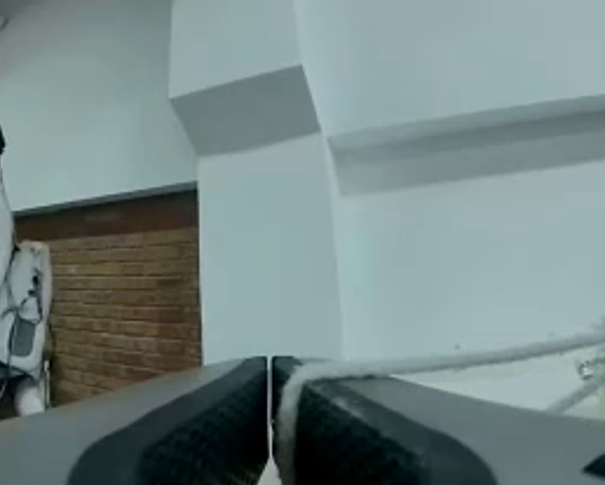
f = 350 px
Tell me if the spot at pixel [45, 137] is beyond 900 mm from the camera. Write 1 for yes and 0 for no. 1
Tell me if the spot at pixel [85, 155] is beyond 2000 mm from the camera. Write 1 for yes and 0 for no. 0
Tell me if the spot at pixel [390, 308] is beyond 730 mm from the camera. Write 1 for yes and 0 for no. 1
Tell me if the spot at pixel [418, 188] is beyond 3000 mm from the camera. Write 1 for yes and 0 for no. 0
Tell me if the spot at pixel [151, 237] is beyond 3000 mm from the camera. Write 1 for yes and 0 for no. 0
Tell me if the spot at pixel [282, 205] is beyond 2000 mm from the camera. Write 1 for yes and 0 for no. 0
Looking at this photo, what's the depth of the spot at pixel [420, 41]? 972 mm.
